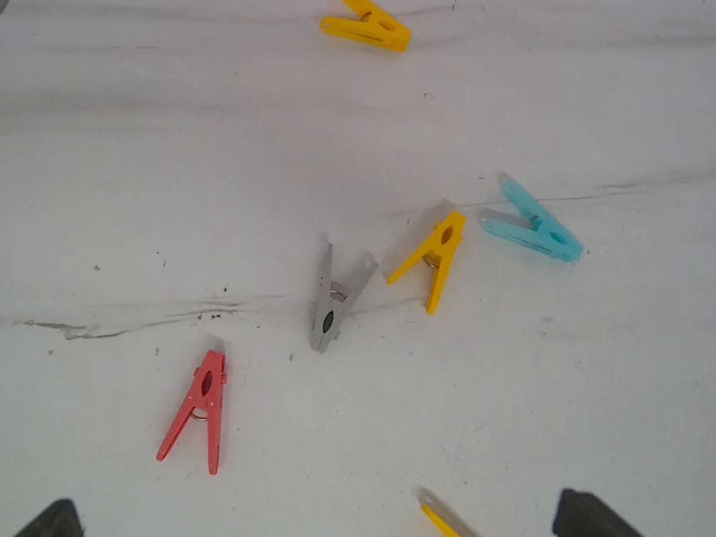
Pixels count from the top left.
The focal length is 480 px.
Input: If this image were rotated 180 degrees, which side of the yellow clothespin at (379, 31) would the gripper be on, right or left?
Output: Right.
Input: In a y-up frame laid over the photo, is the y component of the offset vector from the red clothespin at (207, 387) toward the teal clothespin at (547, 234) negative or positive?
Output: Positive.
Input: If this photo were printed on clear film and viewed from the front, would the yellow clothespin at (379, 31) be on the right or left of the teal clothespin at (547, 234)?
Output: Left.
Input: If the red clothespin at (207, 387) and the teal clothespin at (547, 234) swapped places, would the red clothespin at (207, 387) end up farther left in the picture?
Output: No.
Input: Assuming x increases rightward, does the red clothespin at (207, 387) have a larger x-coordinate than the image's centre pixel?
Output: No.
Input: Would a line sliding down from the top of the photo reach the yellow clothespin at (379, 31) before the teal clothespin at (547, 234)?
Output: Yes.
